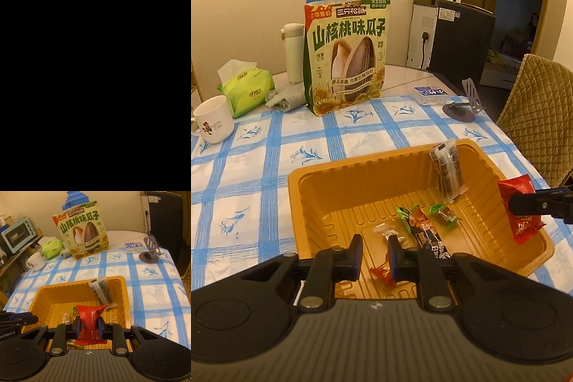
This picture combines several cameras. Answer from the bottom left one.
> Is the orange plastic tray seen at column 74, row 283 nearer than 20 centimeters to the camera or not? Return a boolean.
false
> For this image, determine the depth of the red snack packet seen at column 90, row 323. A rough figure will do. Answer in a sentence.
The estimated depth of the red snack packet seen at column 90, row 323 from the camera is 13 centimeters.
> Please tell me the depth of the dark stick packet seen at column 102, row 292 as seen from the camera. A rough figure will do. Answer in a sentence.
The z-distance from the camera to the dark stick packet seen at column 102, row 292 is 28 centimeters.
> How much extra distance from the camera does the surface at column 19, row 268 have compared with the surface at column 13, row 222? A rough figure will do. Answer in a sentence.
The range offset of the surface at column 19, row 268 beyond the surface at column 13, row 222 is 40 centimeters.
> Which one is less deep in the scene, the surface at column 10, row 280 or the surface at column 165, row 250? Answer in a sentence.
Measured from the camera, the closer of the surface at column 10, row 280 and the surface at column 165, row 250 is the surface at column 165, row 250.
